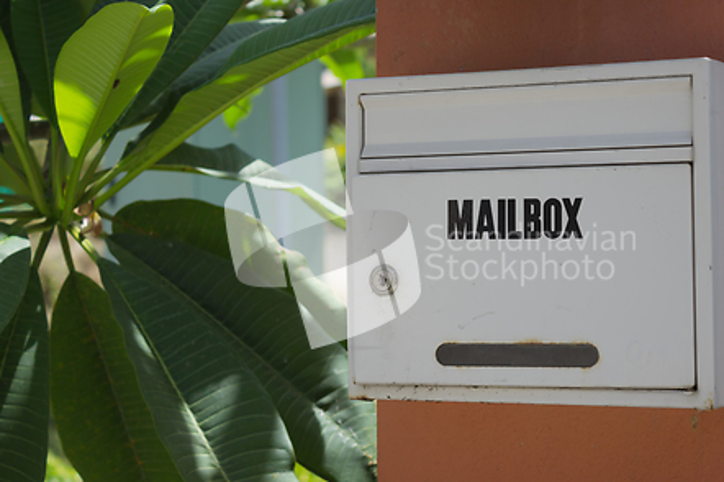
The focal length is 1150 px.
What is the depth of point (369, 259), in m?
1.032
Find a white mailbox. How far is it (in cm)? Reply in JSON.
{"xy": [551, 236], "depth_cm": 99.7}
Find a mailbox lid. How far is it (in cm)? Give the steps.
Pixel: (556, 282)
Edge pixels: (349, 282), (690, 276)
Size in the image = √((690 - 349)² + (282 - 276)²) = 341 px
True size ≈ 29.3 cm
Distance from the camera = focal length · true size / size in the image = 1150 · 29.3 / 341 = 98.8 cm
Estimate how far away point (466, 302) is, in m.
1.012
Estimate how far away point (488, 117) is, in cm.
101.6
